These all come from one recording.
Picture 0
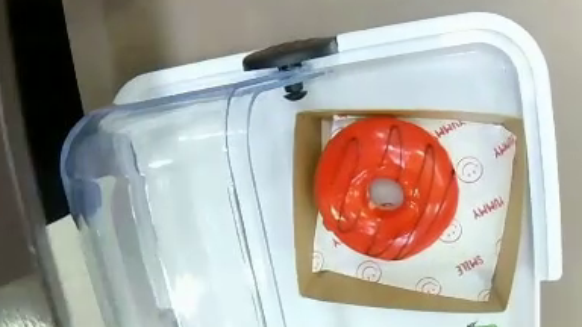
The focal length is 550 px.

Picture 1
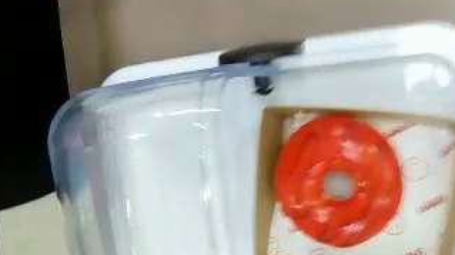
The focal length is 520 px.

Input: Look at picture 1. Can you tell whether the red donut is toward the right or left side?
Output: Right
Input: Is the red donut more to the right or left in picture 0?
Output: Right
